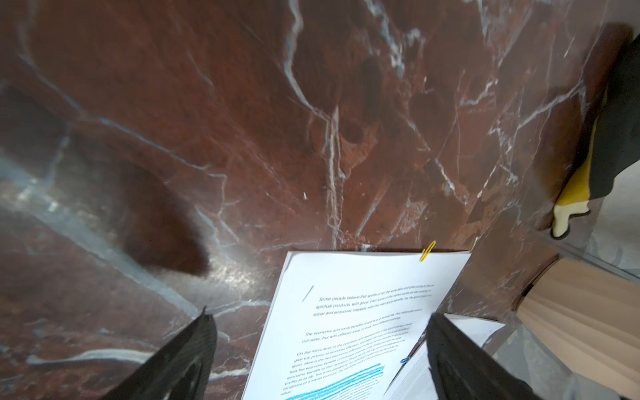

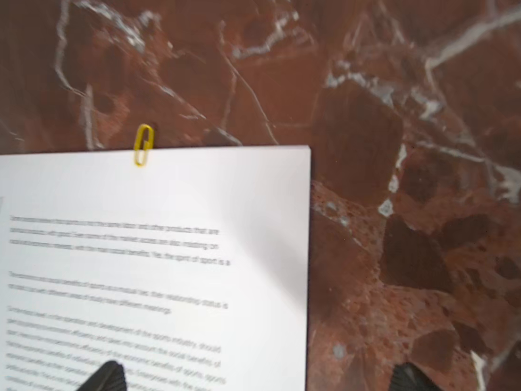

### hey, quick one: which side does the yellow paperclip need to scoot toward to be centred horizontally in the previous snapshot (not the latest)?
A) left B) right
A

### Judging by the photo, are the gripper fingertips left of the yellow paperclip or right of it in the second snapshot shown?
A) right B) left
A

